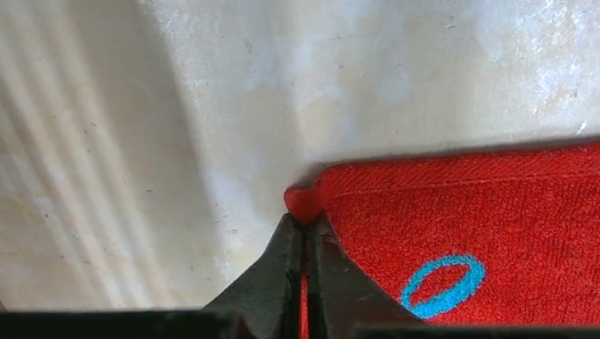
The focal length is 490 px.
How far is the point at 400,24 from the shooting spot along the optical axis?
0.12 metres

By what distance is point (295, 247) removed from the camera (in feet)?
0.38

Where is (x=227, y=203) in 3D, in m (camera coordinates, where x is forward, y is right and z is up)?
(0.149, -0.022, -0.010)

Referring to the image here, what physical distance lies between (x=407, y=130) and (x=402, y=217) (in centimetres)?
2.9

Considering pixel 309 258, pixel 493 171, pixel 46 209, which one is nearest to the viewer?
pixel 309 258

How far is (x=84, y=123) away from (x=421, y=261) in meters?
0.11

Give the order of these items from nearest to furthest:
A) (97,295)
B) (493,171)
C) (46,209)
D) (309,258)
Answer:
(309,258) < (493,171) < (46,209) < (97,295)

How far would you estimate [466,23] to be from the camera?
11.4 centimetres

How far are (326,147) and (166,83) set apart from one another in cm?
4.6

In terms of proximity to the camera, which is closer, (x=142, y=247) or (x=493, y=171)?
(x=493, y=171)

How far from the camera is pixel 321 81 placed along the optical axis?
12.5 cm

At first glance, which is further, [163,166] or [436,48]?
[163,166]

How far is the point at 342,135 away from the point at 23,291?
132 millimetres

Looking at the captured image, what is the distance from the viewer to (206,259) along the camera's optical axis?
0.16 meters

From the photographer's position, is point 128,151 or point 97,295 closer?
point 128,151

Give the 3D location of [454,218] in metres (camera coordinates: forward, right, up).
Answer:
(0.144, 0.045, -0.015)

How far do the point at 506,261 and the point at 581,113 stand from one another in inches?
2.00

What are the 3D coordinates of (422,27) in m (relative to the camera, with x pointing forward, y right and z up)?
(0.116, 0.029, 0.034)

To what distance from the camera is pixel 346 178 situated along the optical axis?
0.459 feet

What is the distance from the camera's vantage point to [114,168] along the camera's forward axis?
145 millimetres

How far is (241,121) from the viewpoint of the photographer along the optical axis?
0.13 metres

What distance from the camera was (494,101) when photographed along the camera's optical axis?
4.89 inches
